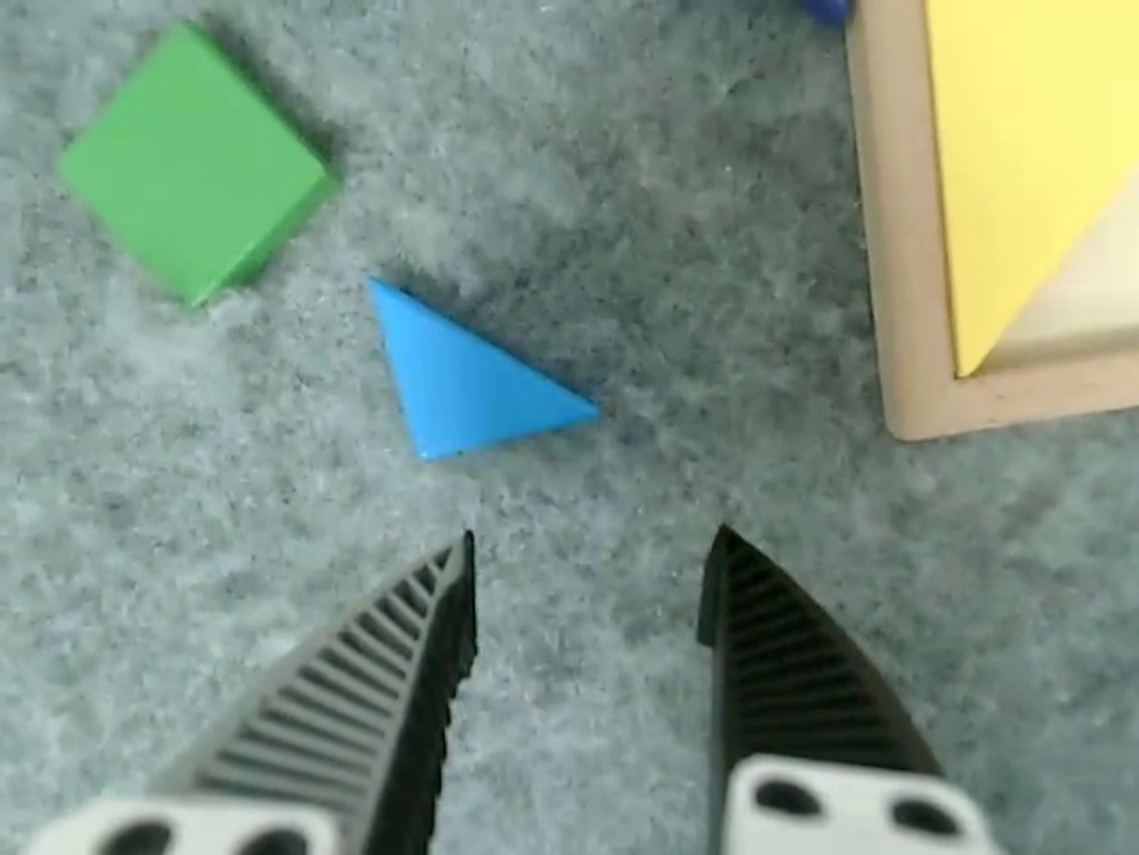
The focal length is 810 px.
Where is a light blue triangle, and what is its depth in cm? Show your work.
Location: (472, 382)
Opposite edges: (420, 454), (486, 340)
Span in pixels = sqrt((486 - 420)^2 + (454 - 340)^2) = 132 px
Physical span: about 2.4 cm
Depth = focal length * physical span / span in pixels = 810 * 2.4 / 132 = 14.7 cm
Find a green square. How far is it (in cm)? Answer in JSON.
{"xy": [193, 161], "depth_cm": 13.6}
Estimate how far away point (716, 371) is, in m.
0.147
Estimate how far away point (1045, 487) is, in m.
0.148
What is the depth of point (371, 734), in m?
0.083
